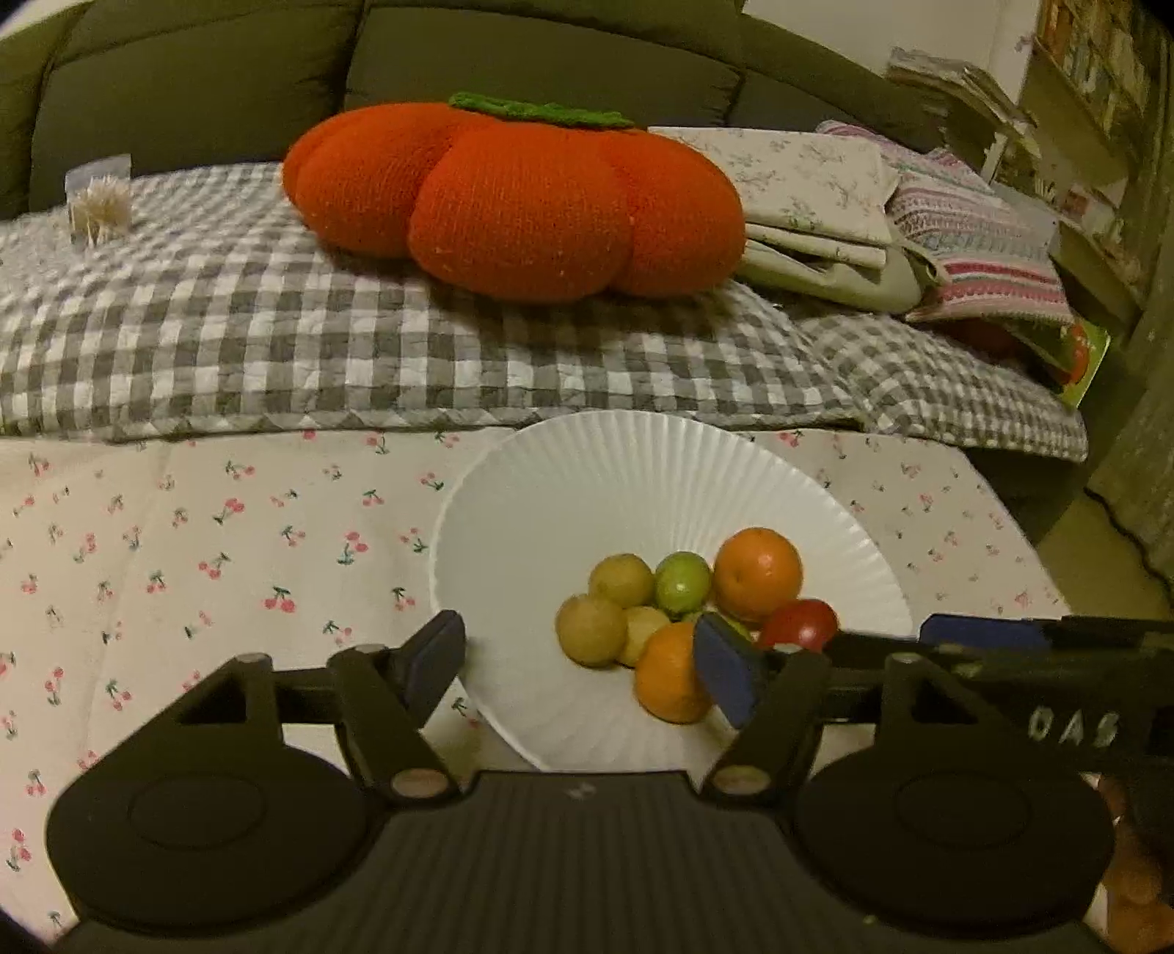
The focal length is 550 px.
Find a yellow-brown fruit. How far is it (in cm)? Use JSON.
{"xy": [591, 629], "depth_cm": 19.8}
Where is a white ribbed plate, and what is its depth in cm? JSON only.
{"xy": [646, 478], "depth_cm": 28.4}
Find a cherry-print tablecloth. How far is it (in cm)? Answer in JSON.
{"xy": [219, 543], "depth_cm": 22.3}
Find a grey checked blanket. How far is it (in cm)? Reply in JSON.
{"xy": [293, 330], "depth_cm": 27.8}
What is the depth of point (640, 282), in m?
0.336
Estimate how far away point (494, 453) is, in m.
0.247
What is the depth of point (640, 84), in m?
0.641
